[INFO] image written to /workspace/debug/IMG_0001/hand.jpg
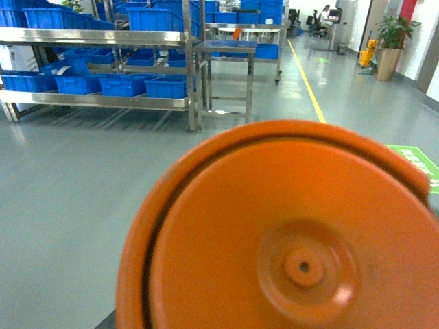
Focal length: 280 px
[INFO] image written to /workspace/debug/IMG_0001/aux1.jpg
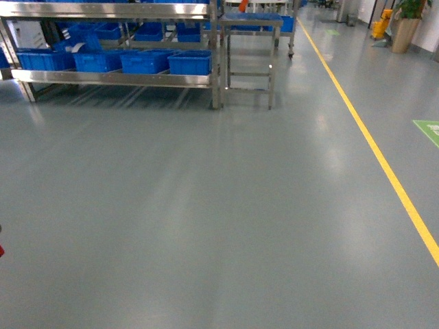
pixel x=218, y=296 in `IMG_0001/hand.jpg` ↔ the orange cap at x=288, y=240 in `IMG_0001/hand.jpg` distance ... 1.2 in.
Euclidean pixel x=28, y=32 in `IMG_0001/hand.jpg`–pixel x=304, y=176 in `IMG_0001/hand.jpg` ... 116.5 in.
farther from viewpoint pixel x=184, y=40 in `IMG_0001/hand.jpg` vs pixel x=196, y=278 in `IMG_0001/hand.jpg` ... Pixel x=184, y=40 in `IMG_0001/hand.jpg`.
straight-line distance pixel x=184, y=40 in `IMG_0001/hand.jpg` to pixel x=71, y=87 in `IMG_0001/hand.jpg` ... 46.2 in.
